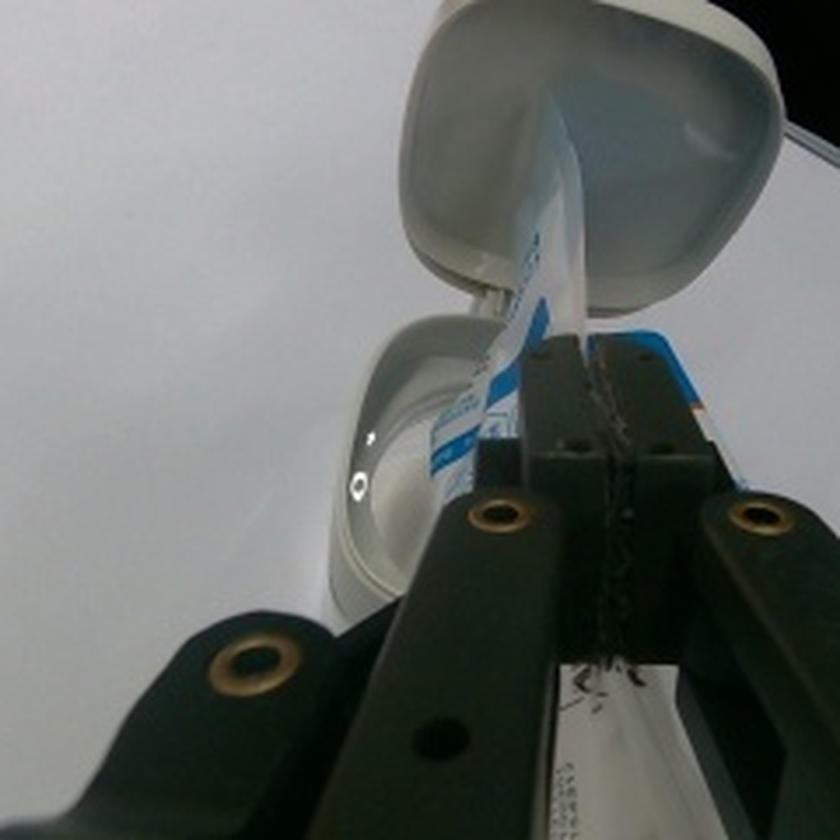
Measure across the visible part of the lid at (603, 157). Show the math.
True size ≈ 7.5 cm
Opposite edges: (404, 157), (775, 157)
Size in the image = 775 − 404 = 371 px
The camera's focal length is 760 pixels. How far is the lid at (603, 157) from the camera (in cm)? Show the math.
Depth = focal length × true size ÷ size in the image = 760 × 7.5 ÷ 371 = 15.4 cm
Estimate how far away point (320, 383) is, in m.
0.28
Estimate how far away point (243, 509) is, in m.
0.25
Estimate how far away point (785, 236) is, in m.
0.39
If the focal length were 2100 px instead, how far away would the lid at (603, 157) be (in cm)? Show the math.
Depth = focal length × true size ÷ size in the image = 2100 × 7.5 ÷ 371 = 42.5 cm
